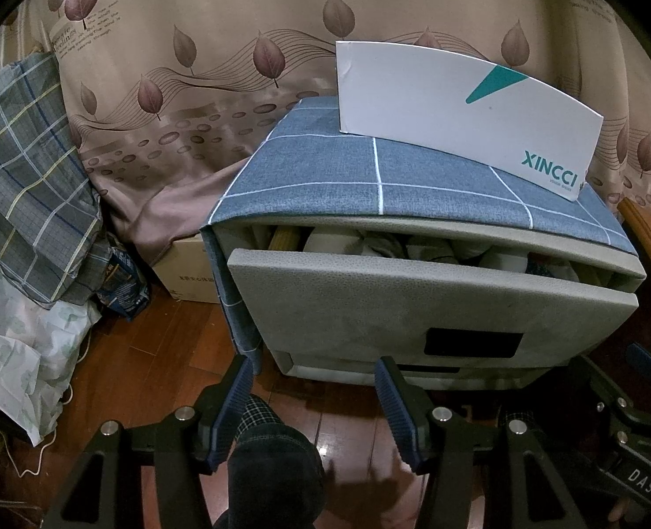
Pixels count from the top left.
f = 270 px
<question>I want to know how far the surface at x=282, y=72 is from the camera. [mm] No need to be exact. Tell me briefly.</question>
<answer>Depth: 415 mm.</answer>
<question>In this picture, how far from the camera is the surface at x=150, y=476? [mm] No need to be exact. Tell me briefly.</question>
<answer>Roughly 366 mm from the viewpoint.</answer>
<question>Depth of the surface at x=318, y=122 from the viewer? [mm] No need to be exact. Tell me briefly.</question>
<answer>Depth: 322 mm.</answer>
<question>From the camera's point of view, which is nearer: the surface at x=364, y=184 or the surface at x=423, y=350? Answer in a sentence.</question>
<answer>The surface at x=364, y=184 is closer to the camera.</answer>
<question>Which is nearest the camera out of the surface at x=327, y=279 and the surface at x=138, y=146? Answer in a sentence.</question>
<answer>That's the surface at x=327, y=279.</answer>
<question>What distance separates the surface at x=138, y=146 from the surface at x=150, y=476? [mm] No need to be exact. Tell me briefly.</question>
<answer>Roughly 755 mm in a straight line.</answer>
